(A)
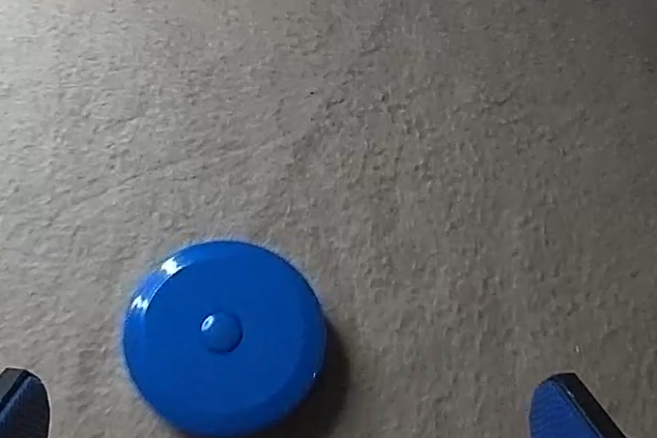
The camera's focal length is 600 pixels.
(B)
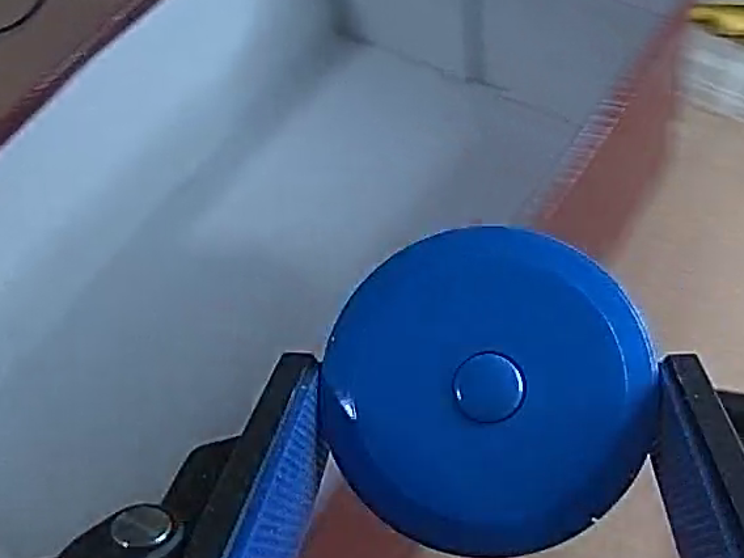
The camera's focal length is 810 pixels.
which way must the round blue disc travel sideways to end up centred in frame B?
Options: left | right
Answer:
left
